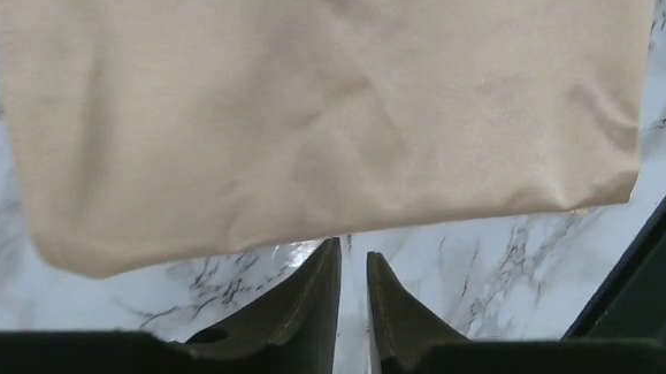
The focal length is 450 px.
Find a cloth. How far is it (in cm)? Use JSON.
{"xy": [222, 86], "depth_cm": 17.0}
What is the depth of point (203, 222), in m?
0.18
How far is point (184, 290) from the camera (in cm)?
19.8
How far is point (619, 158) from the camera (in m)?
0.22
